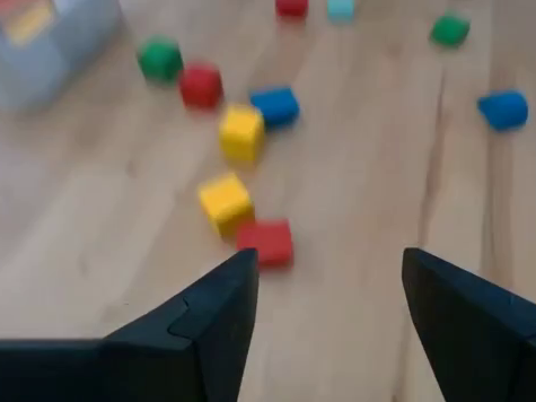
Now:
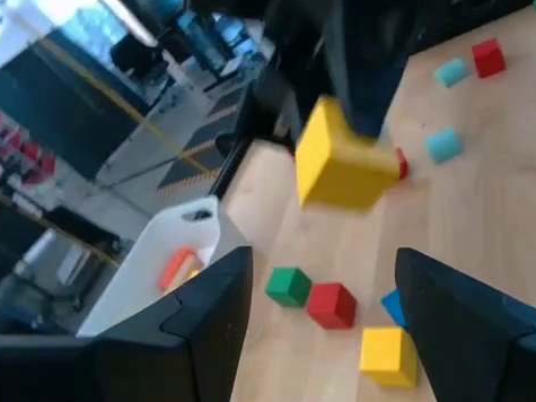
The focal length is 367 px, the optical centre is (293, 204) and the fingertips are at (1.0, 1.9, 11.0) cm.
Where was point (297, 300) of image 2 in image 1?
[165, 73]
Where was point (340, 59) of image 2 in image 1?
out of view
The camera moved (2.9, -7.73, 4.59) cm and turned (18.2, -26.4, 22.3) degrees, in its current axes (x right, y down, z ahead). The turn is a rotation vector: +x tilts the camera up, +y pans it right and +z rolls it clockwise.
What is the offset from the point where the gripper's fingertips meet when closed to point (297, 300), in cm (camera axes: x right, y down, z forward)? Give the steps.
Same point in image 1: (165, 73)
Lens distortion: small
With the camera's turn undone = (165, 73) rotated by (-18.2, 26.4, -22.3) degrees = (324, 218)
Shift in y = 218 - 300 = -82 px
Pixels from centre = 218 - 204 = 14 px
Depth = (focal length * move down - pixels from centre * move ahead) / shift = (367 * (-7.73) - 14 * 4.59) / (-82) = (-2836.91 - 64.26) / (-82) = -2901.17 / (-82) = 35.4 cm
Right of the camera = (x - centre x) * depth / focal length = (297 - 293) * 35.4 / 367 = 0.4 cm
Down from the camera = (y - centre y) * depth / focal length = (300 - 204) * 35.4 / 367 = 9.3 cm
From the fingertips = (right, down, depth) - fingertips = (0.4, 9.3, 35.4) - (1.0, 1.9, 11.0) = (-0.6, 7.4, 24.4) cm
Is that point where the fingertips would close? no
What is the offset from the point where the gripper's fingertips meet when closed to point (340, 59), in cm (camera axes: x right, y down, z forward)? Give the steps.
Same point in image 1: out of view, so can't triangulate
Estimated depth ~ 14.4 cm
Right of the camera = (x - centre x) * depth / focal length = (340 - 293) * 14.4 / 367 = 1.8 cm
Down from the camera = (y - centre y) * depth / focal length = (59 - 204) * 14.4 / 367 = -5.7 cm
From the fingertips = (right, down, depth) - fingertips = (1.8, -5.7, 14.4) - (1.0, 1.9, 11.0) = (0.8, -7.6, 3.4) cm
Is that point where the fingertips would close? no
